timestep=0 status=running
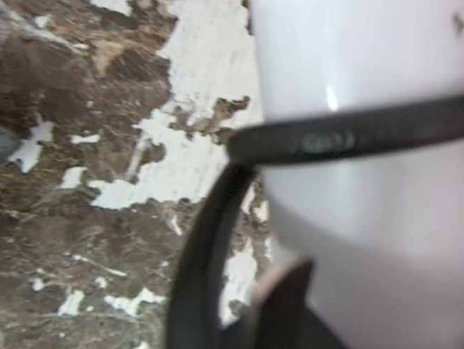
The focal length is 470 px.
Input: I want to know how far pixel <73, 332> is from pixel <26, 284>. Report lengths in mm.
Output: Somewhere around 28mm.
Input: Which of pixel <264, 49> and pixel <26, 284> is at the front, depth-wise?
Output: The closer one is pixel <264, 49>.
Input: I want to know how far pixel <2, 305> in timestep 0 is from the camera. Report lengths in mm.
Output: 243mm from the camera.
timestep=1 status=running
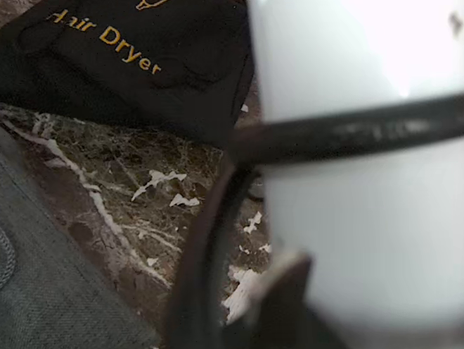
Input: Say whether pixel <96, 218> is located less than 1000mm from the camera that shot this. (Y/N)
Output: Y.
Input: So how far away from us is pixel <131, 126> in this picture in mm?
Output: Maybe 418mm.
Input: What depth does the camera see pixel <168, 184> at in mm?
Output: Roughly 418mm from the viewpoint.
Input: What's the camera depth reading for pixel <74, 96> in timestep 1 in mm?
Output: Its depth is about 396mm.
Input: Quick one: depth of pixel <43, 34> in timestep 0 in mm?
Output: I'd say 250mm.
